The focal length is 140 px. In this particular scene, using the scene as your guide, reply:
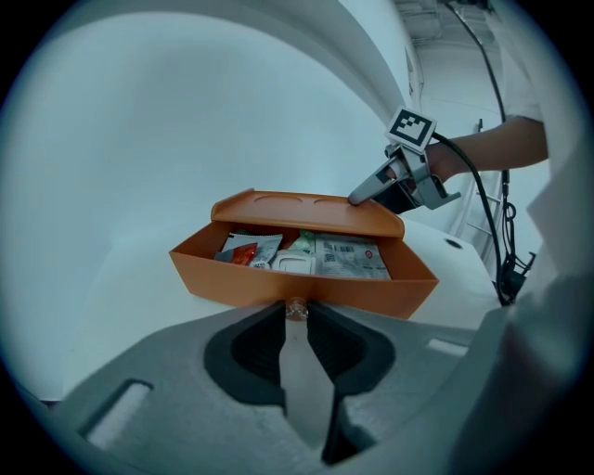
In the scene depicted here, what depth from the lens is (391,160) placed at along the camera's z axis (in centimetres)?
17.7

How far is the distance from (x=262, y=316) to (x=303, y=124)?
0.531 metres

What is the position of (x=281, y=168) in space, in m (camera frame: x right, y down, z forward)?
(-0.053, -0.217, 0.420)

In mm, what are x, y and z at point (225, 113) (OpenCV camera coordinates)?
(-174, -292, 247)

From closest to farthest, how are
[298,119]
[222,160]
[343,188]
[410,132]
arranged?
[410,132]
[222,160]
[298,119]
[343,188]

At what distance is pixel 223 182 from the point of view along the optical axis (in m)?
0.322

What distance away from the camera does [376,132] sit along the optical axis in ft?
1.936

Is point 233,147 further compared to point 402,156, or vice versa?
point 233,147

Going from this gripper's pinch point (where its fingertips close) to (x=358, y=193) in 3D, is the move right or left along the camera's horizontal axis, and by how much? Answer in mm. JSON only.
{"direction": "right", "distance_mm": 92}

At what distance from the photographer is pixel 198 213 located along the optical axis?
30.9cm

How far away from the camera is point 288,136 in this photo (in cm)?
38.4

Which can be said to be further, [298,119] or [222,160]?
[298,119]

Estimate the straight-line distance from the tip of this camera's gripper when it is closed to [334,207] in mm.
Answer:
150

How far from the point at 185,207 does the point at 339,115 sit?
0.661 metres

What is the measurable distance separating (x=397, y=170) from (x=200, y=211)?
0.425 meters

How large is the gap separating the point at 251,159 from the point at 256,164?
0.89 inches

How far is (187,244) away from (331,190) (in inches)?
24.45

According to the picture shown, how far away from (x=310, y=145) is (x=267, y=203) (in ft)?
1.256

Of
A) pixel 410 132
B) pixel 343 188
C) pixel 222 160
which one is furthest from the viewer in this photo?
pixel 343 188

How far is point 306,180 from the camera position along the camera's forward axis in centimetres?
51.1

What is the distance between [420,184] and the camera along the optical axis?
159 millimetres

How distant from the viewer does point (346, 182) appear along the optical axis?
2.288ft

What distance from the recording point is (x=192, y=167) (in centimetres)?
25.8

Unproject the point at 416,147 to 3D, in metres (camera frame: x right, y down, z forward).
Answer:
(0.165, -0.125, 0.141)

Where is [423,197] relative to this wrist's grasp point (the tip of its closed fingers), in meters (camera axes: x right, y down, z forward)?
(0.182, -0.112, 0.056)

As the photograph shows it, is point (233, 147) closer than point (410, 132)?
No
